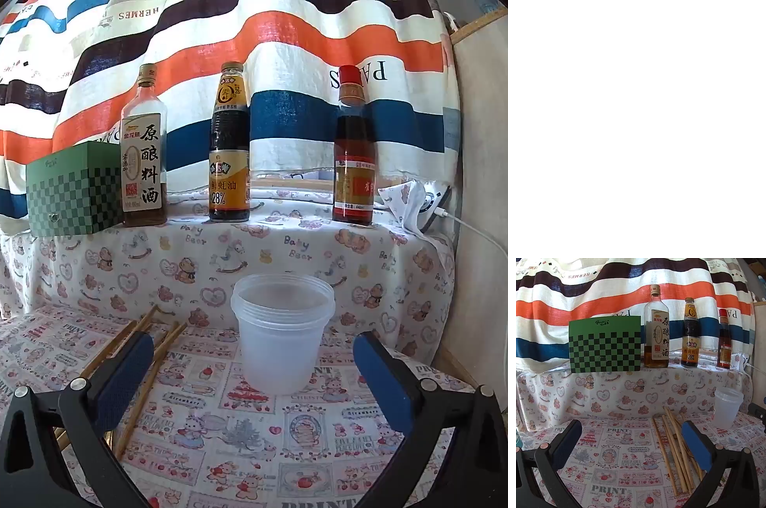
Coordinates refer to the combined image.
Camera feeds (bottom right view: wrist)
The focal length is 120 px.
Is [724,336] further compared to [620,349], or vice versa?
[724,336]

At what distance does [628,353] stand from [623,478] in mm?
253

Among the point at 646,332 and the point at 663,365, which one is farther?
the point at 663,365

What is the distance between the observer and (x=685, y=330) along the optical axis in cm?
33.9

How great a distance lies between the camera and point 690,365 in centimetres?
35.9

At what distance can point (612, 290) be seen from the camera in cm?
27.8

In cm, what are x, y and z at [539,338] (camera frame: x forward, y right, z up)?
(23.5, -30.0, 13.8)

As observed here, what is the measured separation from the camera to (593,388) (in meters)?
0.29

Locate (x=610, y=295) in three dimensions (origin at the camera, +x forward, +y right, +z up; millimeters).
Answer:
(289, -89, 276)

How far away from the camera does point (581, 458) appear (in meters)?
0.17

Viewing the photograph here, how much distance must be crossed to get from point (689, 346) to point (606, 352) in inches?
9.95

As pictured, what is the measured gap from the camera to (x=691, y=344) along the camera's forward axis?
0.34 m

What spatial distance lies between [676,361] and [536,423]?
57.4 cm

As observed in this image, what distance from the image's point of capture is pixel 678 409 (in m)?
0.35

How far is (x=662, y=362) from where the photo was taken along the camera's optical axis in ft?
1.06

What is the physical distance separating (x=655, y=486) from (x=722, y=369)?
0.41m

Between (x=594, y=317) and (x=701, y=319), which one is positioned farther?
(x=701, y=319)
